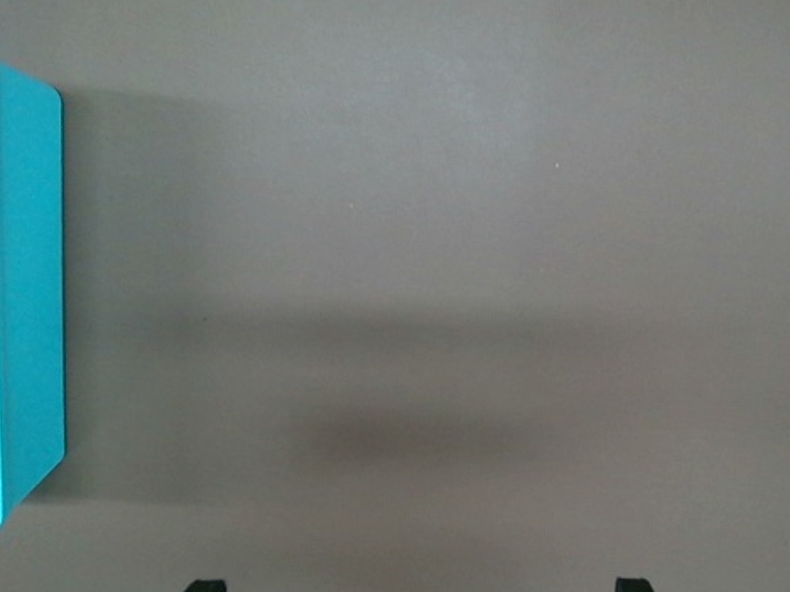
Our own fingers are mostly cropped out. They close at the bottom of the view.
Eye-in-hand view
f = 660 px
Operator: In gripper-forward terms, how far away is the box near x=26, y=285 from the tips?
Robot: The box near x=26, y=285 is 11.7 inches ahead.
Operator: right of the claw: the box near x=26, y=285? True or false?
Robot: False.
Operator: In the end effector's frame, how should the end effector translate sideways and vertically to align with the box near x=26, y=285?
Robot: Move the gripper 11.7 inches to the left and 3.0 inches up.
